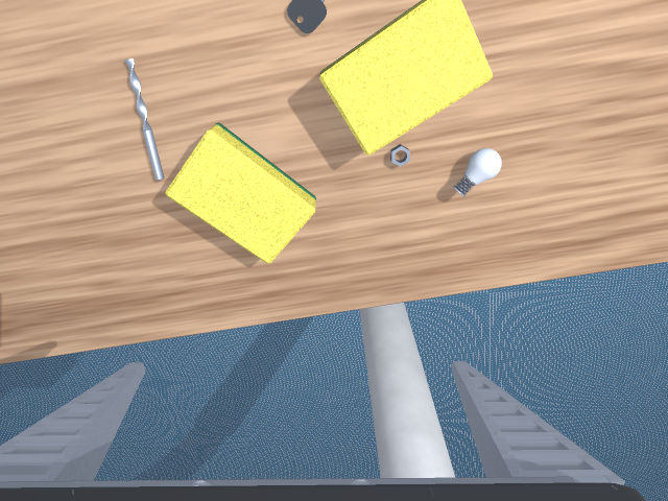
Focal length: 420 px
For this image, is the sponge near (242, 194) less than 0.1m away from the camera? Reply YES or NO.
NO
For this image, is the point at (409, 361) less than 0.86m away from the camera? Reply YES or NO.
YES
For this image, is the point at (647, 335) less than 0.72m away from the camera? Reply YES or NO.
NO
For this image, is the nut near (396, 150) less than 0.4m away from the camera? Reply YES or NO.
YES
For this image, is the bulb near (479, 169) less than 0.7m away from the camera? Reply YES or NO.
YES
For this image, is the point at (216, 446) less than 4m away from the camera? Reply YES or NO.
YES
